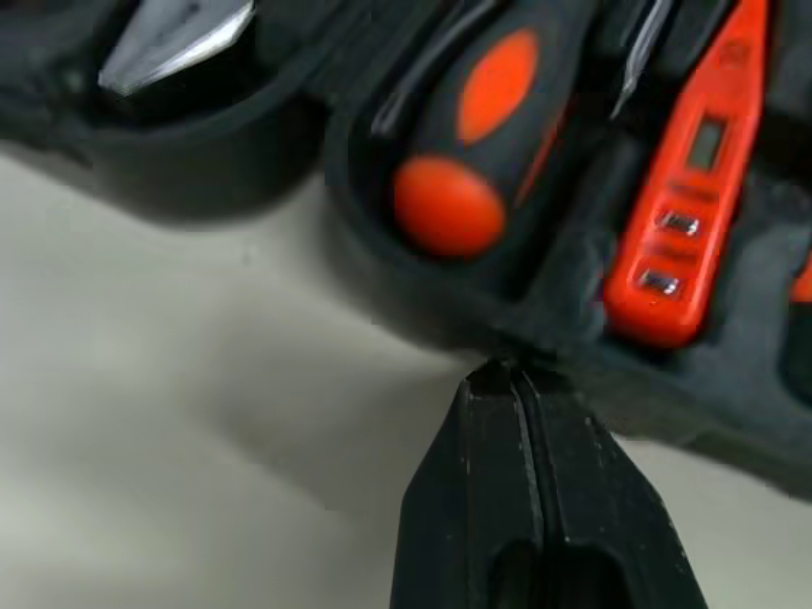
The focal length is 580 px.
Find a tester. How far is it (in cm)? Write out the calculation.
Pixel: (695, 202)
Edges: (653, 156), (741, 182)
Span in pixels = sqrt((741 - 653)^2 + (182 - 156)^2) = 92 px
Real span ≈ 1.7 cm
Distance from the camera = focal length * real span / span in pixels = 580 * 1.7 / 92 = 10.7 cm
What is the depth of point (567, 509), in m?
0.061
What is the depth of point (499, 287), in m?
0.105
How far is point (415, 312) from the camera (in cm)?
10.4
